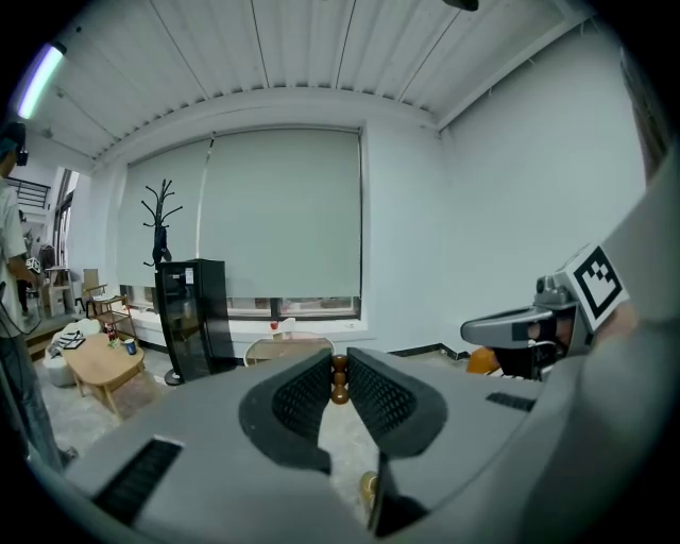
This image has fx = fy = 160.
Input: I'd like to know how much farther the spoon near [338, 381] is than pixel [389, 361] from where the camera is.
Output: 0.02 m
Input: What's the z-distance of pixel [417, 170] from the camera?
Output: 1.47 m
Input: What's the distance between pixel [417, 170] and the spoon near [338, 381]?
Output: 1.99 m
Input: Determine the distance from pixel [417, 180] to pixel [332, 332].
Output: 1.78 m
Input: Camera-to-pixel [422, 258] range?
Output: 1.54 m
